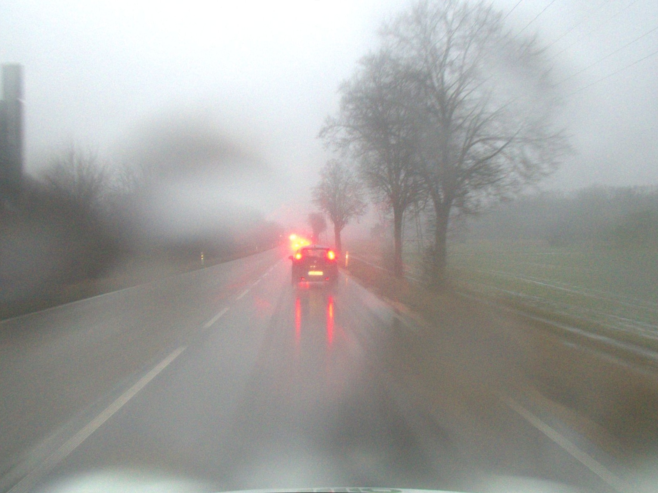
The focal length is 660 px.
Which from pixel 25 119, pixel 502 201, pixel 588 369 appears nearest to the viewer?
pixel 588 369

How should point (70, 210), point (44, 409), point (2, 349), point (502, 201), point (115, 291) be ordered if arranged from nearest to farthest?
point (44, 409) < point (2, 349) < point (115, 291) < point (502, 201) < point (70, 210)

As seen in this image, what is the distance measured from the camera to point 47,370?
786 centimetres

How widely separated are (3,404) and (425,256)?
22.6 m

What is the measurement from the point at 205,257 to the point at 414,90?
74.5ft

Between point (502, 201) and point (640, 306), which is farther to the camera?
point (640, 306)

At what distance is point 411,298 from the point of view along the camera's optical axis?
18626 millimetres

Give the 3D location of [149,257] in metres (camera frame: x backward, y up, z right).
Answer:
(-42.89, -0.67, -11.66)

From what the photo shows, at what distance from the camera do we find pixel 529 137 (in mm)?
23703

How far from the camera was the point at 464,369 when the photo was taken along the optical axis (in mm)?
8511

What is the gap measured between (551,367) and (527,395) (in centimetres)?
167

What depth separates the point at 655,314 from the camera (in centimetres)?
3023

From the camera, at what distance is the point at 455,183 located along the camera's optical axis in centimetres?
2407

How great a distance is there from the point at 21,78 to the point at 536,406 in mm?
15882

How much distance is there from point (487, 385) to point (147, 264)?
3765 centimetres

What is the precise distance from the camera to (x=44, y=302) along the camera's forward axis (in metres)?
15.4

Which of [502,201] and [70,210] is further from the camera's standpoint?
[70,210]

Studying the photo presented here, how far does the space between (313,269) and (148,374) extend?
49.0 feet

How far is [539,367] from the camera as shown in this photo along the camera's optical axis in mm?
8689

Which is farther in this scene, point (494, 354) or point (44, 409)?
point (494, 354)

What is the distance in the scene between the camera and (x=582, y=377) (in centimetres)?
776

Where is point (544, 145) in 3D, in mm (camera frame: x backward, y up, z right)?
(-23546, 3386, 7582)

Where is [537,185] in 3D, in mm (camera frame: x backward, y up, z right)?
(-24855, 2181, 7759)
